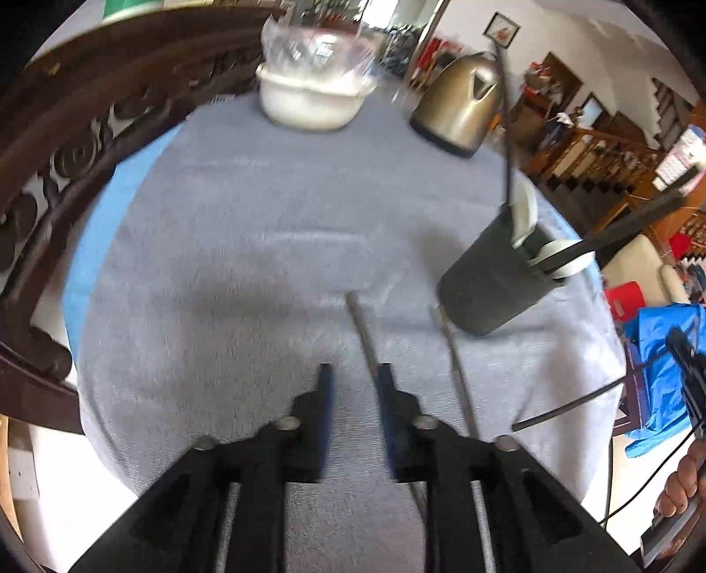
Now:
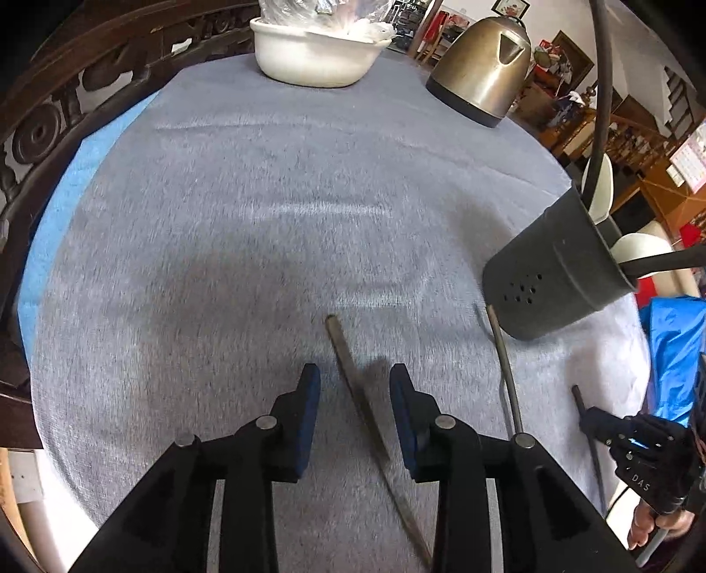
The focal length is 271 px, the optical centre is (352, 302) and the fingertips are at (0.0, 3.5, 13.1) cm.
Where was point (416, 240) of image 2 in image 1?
[385, 260]
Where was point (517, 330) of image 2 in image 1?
[467, 326]
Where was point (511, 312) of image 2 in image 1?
[457, 311]
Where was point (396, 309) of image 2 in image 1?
[364, 308]
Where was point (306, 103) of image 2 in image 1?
[303, 148]
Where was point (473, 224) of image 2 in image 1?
[434, 246]
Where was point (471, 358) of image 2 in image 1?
[423, 344]
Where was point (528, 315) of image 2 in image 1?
[474, 314]
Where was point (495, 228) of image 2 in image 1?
[455, 249]
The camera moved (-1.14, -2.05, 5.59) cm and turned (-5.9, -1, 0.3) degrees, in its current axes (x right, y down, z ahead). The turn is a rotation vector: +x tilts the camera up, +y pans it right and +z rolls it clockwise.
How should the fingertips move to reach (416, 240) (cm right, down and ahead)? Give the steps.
Match in image 1: (385, 260)
Lens distortion: too large to triangulate
Depth: about 17.6 cm
Right of the camera: about 4.3 cm
Down from the camera: about -4.1 cm
Offset = (right, down, depth) - fingertips = (4.3, -4.1, 17.6) - (0.0, 3.5, 13.1) = (4.3, -7.6, 4.5) cm
Between the fingers? no
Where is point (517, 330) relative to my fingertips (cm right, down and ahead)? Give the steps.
Match in image 1: (467, 326)
Lens distortion: too large to triangulate
Depth: about 15.5 cm
Right of the camera: about 10.9 cm
Down from the camera: about 1.9 cm
Offset = (right, down, depth) - fingertips = (10.9, 1.9, 15.5) - (0.0, 3.5, 13.1) = (10.9, -1.6, 2.4) cm
Between the fingers? no
